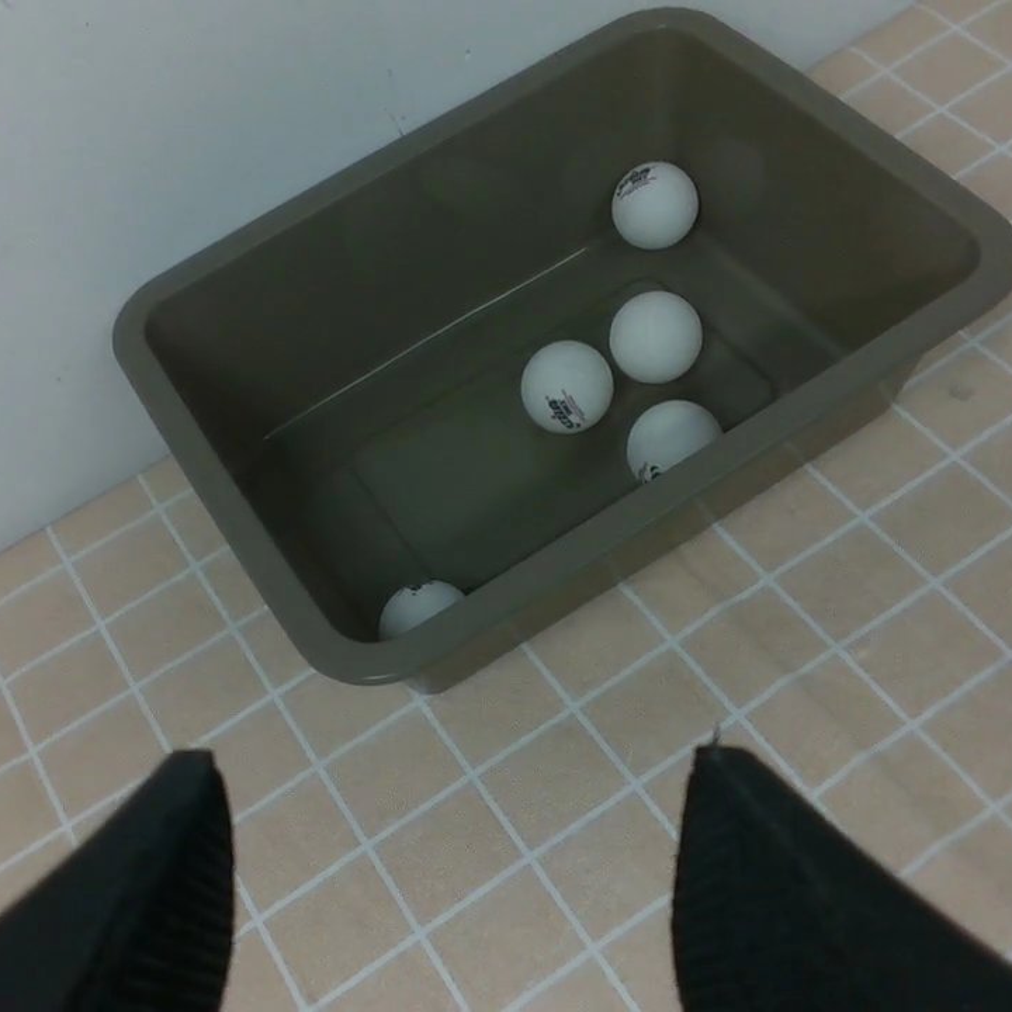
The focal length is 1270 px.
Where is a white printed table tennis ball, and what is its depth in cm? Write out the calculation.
Pixel: (654, 194)
Edges: (654, 162), (654, 249)
Apparent size = 249 - 162 = 87 px
True size ≈ 4.0 cm
Distance from the camera = focal length · true size / apparent size = 1270 · 4.0 / 87 = 58.4 cm
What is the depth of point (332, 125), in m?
0.539
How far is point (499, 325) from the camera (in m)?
0.610
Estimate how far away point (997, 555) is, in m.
0.498
